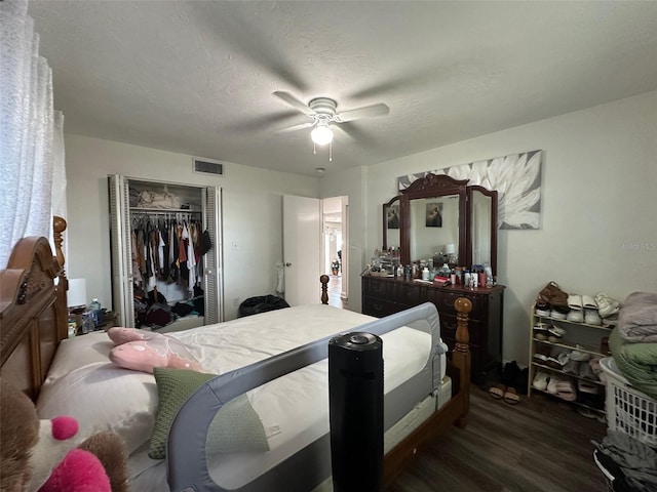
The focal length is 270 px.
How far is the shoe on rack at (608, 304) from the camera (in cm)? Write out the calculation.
Edge pixels: (603, 293), (603, 318)
Physical span ≈ 18.5 cm
Apparent span = 318 - 293 = 25 px
Depth = focal length · physical span / apparent span = 270 · 18.5 / 25 = 199.8 cm
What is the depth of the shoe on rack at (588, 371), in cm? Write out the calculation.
Edge pixels: (578, 369), (598, 369)
Physical span ≈ 15.4 cm
Apparent span = 598 - 578 = 20 px
Depth = focal length · physical span / apparent span = 270 · 15.4 / 20 = 207.9 cm
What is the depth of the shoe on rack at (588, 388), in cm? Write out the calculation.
Edge pixels: (577, 385), (598, 390)
Physical span ≈ 16.5 cm
Apparent span = √((598 - 577)² + (390 - 385)²) = 22 px
Depth = focal length · physical span / apparent span = 270 · 16.5 / 22 = 202.5 cm
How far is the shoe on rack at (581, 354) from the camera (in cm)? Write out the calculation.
Edge pixels: (569, 354), (590, 354)
Physical span ≈ 16.6 cm
Apparent span = 590 - 569 = 21 px
Depth = focal length · physical span / apparent span = 270 · 16.6 / 21 = 213.4 cm
